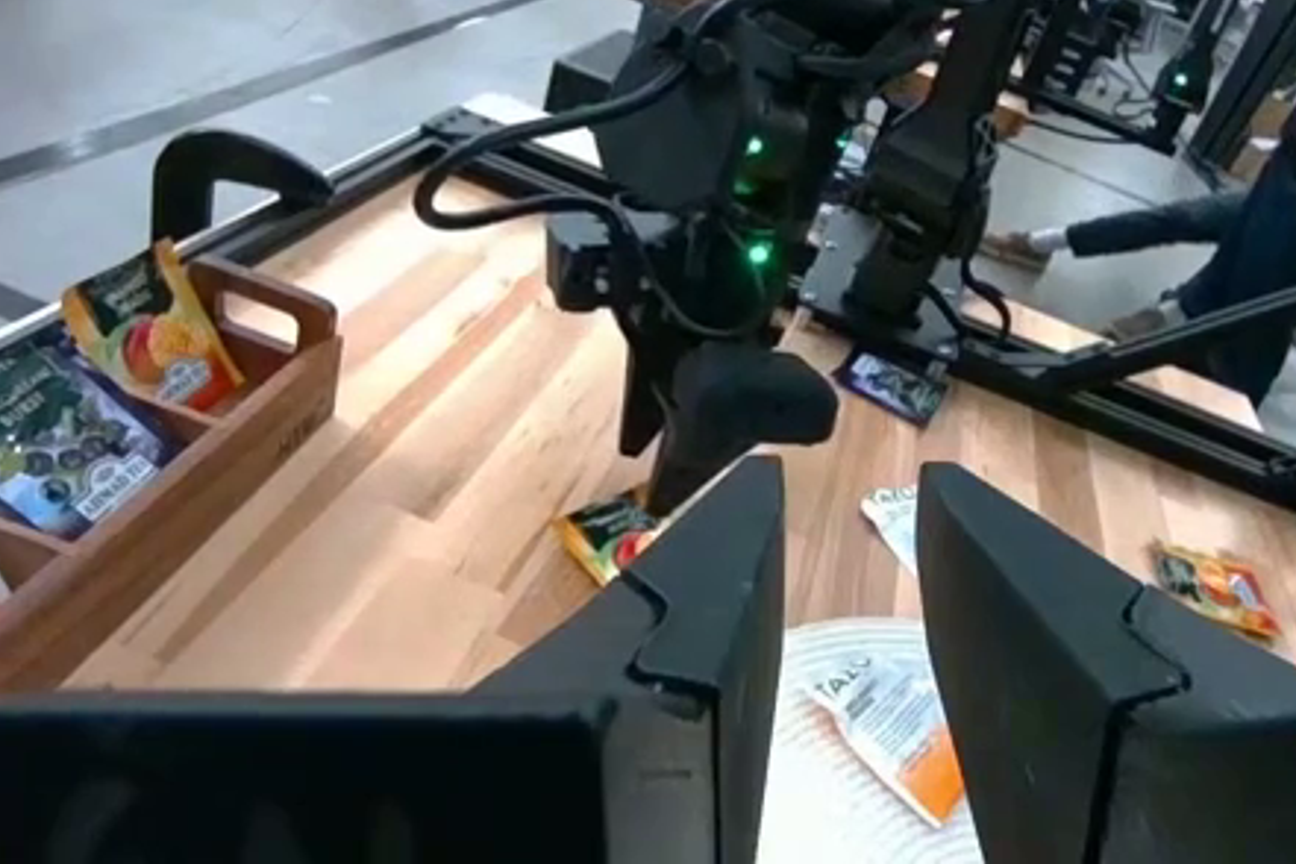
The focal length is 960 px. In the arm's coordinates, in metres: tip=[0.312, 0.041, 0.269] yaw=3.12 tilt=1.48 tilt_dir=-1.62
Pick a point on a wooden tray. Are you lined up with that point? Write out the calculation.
Wooden tray: pixel (86, 580)
Where the gripper would land, going straight down: below the picture
Error right in the picture ≈ -0.187 m
Error up in the picture ≈ 0.159 m
Picture right, in the arm's axes = (cos(yaw), sin(yaw)) = (cos(3.12), sin(3.12)) = (-1.000, 0.022)
Picture up, in the arm's axes = (-sin(yaw), cos(yaw)) = (-0.022, -1.000)
Move = error right * picture right + error up * picture up = -0.187 * (-1.000, 0.022) + 0.159 * (-0.022, -1.000) = (0.184, -0.163) m
New position = tip + move = (0.312, 0.041) + (0.184, -0.163) = (0.496, -0.122) m
Distance to move = sqrt(0.184^2 + (-0.163)^2) = 0.246 m
Lined up (within 0.02 m)? 0.246 >= 0.02, so no
